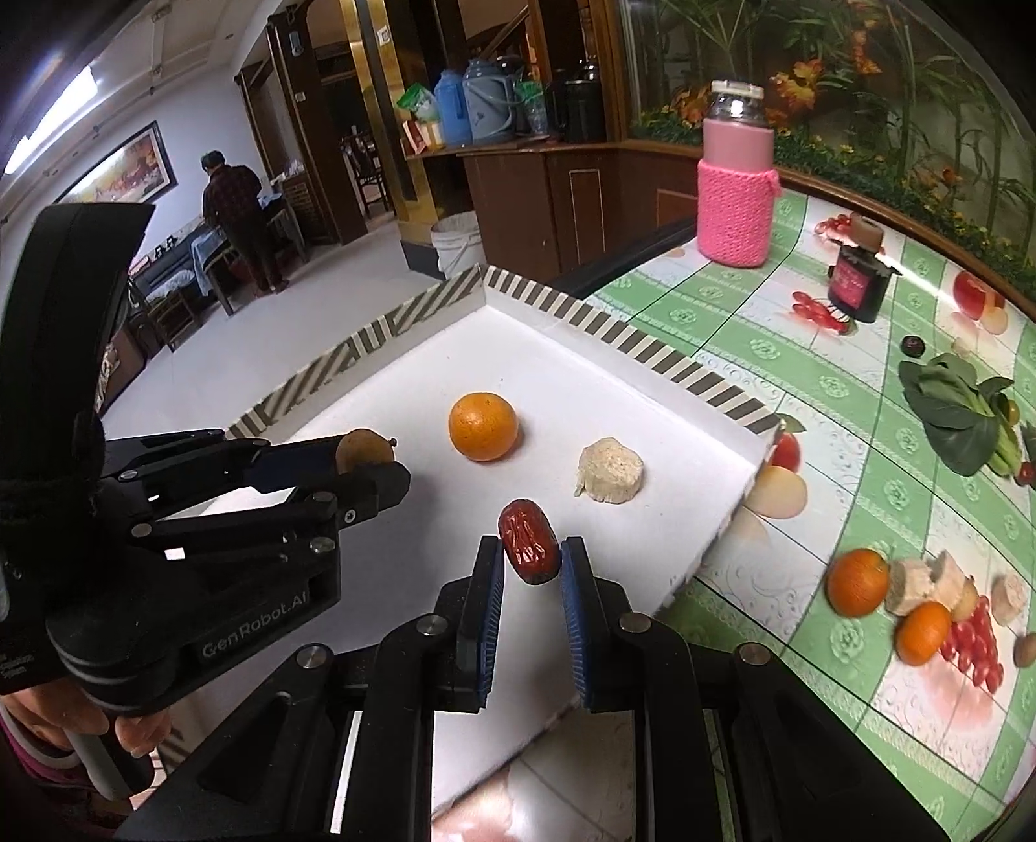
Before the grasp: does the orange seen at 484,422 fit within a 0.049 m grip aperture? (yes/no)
yes
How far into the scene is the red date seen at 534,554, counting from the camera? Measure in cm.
about 11.2 cm
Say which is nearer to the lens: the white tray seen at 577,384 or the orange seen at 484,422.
the orange
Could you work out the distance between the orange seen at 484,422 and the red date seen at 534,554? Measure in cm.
about 8.7 cm
